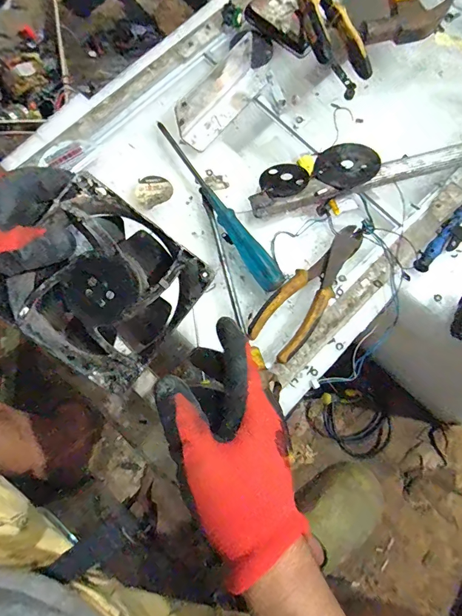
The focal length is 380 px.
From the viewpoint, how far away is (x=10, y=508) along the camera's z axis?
1.265 ft

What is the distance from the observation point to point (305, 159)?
0.448 m

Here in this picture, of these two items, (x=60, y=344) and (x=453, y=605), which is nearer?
(x=60, y=344)

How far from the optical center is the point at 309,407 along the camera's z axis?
0.703m

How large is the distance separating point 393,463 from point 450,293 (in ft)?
1.204

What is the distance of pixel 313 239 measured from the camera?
43.1 centimetres

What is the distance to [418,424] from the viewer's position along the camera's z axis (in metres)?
0.649

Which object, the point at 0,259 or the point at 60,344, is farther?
the point at 60,344

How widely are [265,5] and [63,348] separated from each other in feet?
1.596

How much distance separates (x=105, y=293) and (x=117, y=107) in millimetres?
319

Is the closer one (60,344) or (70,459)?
(60,344)

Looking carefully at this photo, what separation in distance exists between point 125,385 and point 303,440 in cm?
48.1

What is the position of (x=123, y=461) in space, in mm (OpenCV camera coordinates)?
(-194, 277, 678)

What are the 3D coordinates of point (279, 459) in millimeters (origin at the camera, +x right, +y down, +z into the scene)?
(32, 100, 248)

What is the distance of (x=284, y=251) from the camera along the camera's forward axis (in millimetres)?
428

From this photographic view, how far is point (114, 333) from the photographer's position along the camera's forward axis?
27.5 centimetres

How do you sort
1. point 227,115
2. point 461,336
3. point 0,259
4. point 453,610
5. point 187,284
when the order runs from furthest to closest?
point 453,610
point 227,115
point 461,336
point 187,284
point 0,259

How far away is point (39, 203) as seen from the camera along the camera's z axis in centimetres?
25.8

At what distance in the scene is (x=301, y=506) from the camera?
621mm

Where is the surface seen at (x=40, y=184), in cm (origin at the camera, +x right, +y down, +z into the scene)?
(-13.1, -8.5, 25.9)

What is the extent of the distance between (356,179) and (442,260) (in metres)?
0.143

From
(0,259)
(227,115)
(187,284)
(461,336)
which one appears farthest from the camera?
(227,115)

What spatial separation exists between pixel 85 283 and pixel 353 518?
56.8 centimetres
